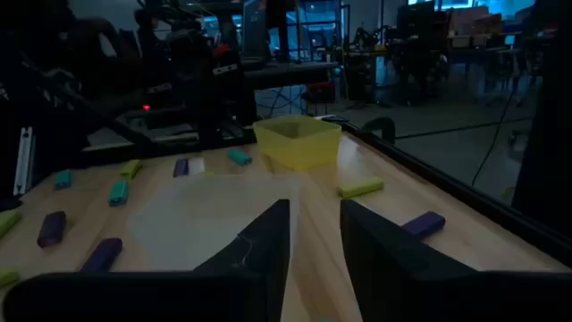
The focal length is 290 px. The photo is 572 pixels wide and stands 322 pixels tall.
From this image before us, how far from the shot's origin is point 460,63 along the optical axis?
178.26 inches

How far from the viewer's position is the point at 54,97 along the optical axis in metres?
0.635

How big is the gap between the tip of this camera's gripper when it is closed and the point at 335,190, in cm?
38.6

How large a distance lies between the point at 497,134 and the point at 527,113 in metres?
0.999

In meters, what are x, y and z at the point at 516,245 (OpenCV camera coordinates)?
(0.264, 0.096, 0.333)

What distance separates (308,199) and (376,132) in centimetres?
34.4

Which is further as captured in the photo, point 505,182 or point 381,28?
point 381,28

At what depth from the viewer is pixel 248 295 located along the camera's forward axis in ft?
0.151

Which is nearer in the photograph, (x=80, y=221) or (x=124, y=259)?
(x=124, y=259)

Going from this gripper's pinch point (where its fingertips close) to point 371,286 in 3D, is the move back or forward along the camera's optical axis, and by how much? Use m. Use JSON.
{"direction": "back", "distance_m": 0.032}

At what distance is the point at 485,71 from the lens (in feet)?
14.015

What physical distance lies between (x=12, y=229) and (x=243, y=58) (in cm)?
98.9

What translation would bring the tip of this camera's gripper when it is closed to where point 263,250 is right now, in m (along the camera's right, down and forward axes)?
(-0.016, 0.002, -0.042)

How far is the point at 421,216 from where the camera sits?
1.223ft

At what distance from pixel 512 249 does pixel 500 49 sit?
4.942m

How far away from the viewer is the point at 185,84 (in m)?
0.539

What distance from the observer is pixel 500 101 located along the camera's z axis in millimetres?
4148

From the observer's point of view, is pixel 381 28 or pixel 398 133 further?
pixel 381 28

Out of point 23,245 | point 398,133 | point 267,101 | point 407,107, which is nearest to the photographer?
point 23,245

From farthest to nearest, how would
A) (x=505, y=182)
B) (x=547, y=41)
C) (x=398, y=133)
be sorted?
(x=398, y=133) > (x=547, y=41) > (x=505, y=182)

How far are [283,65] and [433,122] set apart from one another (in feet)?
10.164

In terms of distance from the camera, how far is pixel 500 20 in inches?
162.18

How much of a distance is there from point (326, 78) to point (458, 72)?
14.547 ft

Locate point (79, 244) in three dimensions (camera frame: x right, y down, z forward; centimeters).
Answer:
(-28.5, 11.2, 39.3)

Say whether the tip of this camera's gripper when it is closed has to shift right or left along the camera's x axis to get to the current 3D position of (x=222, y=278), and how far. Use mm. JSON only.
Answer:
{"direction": "left", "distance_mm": 19}

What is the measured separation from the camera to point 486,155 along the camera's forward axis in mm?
2626

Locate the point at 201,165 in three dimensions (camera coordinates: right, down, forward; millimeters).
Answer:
(-190, 5, 633)
